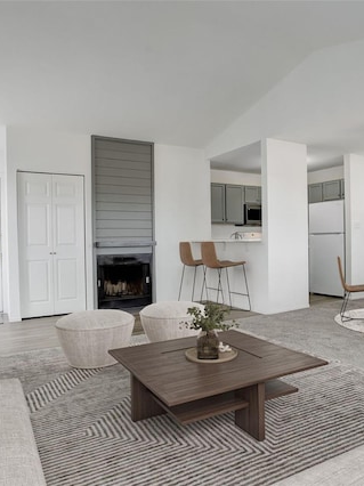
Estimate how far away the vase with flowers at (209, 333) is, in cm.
220.7
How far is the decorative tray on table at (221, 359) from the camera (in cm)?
224.0
